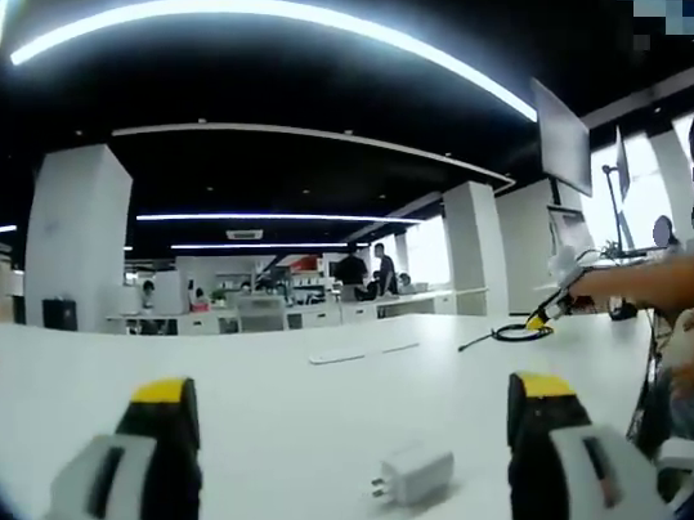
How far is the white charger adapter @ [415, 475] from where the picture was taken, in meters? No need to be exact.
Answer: Its depth is about 0.14 m.
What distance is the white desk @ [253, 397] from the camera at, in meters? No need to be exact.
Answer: Somewhere near 0.39 m.
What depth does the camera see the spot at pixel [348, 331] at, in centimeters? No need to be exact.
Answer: Somewhere near 104 cm.
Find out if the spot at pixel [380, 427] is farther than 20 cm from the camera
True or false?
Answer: true
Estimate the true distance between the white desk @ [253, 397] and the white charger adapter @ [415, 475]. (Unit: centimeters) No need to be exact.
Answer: I get 33 cm.
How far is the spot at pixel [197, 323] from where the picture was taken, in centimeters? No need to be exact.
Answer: 215 cm.
